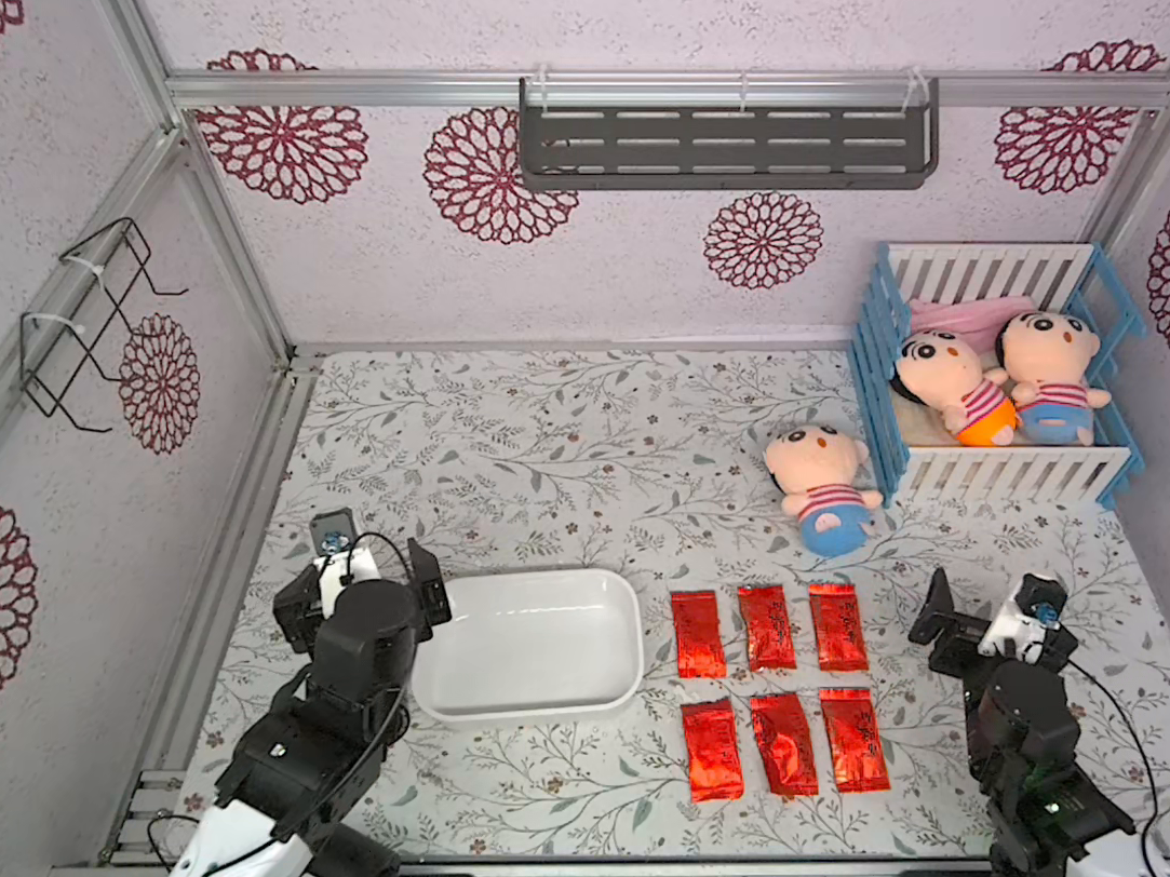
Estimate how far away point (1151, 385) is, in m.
1.04
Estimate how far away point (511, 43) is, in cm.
92.5
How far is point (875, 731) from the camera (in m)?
0.86
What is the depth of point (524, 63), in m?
0.94
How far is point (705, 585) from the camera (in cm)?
97.3
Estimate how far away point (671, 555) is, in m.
1.01
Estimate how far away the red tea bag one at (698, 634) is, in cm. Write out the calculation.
Opposite edges: (695, 590), (702, 678)
True size: about 10.4 cm
Size in the image = sqrt((702 - 695)^2 + (678 - 590)^2) = 88 px
Focal length: about 800 px
Distance from the camera = focal length * true size / size in the image = 800 * 10.4 / 88 = 94.5 cm
